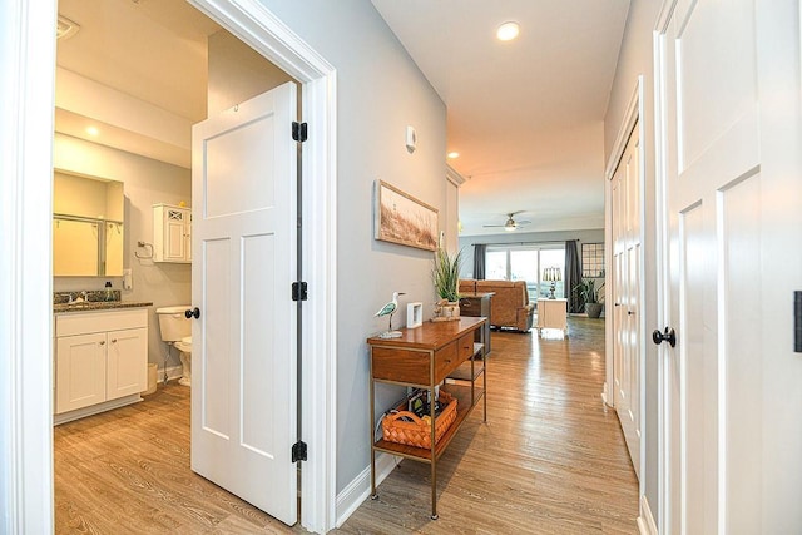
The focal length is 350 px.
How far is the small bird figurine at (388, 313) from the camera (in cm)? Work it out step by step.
Edges: (400, 292), (387, 331)
Actual size ~ 21.1 cm
Size in pixels = sqrt((400 - 387)**2 + (331 - 292)**2) = 41 px
Depth = focal length * actual size / size in pixels = 350 * 21.1 / 41 = 180.1 cm
